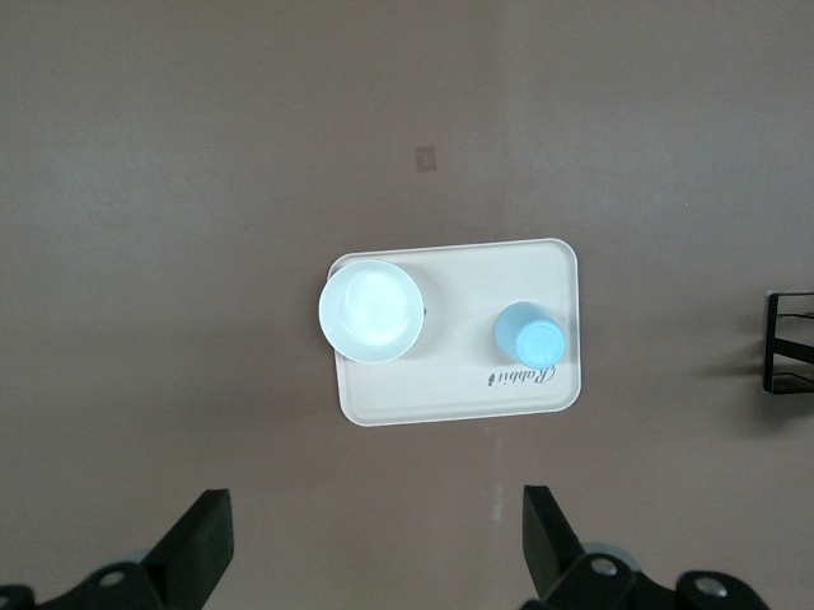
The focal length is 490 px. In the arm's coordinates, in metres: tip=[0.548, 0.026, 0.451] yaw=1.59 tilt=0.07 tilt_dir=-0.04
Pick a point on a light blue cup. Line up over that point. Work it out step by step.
Light blue cup: at (529, 337)
Where the gripper would land: (403, 306)
Error right in the image: about 0.135 m
Error up in the image: about -0.028 m
Image right, in the arm's axes = (cos(yaw), sin(yaw)) = (cos(1.59), sin(1.59)) = (-0.019, 1.000)
Image up, in the arm's axes = (-sin(yaw), cos(yaw)) = (-1.000, -0.019)
Move = error right * image right + error up * image up = 0.135 * (-0.019, 1.000) + (-0.028) * (-1.000, -0.019) = (0.025, 0.136) m
New position = tip + move = (0.548, 0.026) + (0.025, 0.136) = (0.573, 0.162) m
Length of the move = sqrt(0.025^2 + 0.136^2) = 0.138 m
Lined up to begin with (within 0.02 m)? 0.138 >= 0.02, so no
